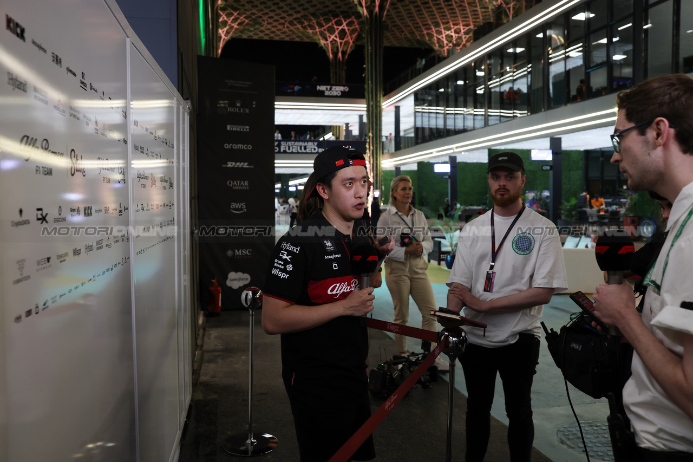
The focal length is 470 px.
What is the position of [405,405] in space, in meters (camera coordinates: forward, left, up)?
(3.57, -0.45, -1.33)

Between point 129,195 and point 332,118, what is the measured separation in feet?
90.6

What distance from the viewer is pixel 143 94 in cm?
184

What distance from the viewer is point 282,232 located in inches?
784

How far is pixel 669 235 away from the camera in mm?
1124

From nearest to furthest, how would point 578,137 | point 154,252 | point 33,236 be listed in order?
point 33,236
point 154,252
point 578,137

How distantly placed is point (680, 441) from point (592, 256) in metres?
7.41

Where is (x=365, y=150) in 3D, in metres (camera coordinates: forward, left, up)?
(17.47, -0.71, 2.98)

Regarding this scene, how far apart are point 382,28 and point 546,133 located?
7800 mm

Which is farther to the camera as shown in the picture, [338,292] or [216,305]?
[216,305]

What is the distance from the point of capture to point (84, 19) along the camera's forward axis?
111 centimetres

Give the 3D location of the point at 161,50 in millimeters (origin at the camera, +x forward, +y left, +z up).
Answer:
(2957, 1166, 1137)

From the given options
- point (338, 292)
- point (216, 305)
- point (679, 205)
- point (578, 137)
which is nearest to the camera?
point (679, 205)

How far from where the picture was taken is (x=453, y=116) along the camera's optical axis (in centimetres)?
2212

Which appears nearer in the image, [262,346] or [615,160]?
[615,160]

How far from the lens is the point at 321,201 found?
1771 millimetres

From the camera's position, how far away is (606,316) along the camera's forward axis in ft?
4.09

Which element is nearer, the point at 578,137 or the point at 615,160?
the point at 615,160

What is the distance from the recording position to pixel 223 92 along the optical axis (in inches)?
247

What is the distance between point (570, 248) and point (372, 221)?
429 cm

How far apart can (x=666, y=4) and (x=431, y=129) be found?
13.2 metres

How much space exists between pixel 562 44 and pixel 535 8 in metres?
1.43

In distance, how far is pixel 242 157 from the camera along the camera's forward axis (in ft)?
21.1
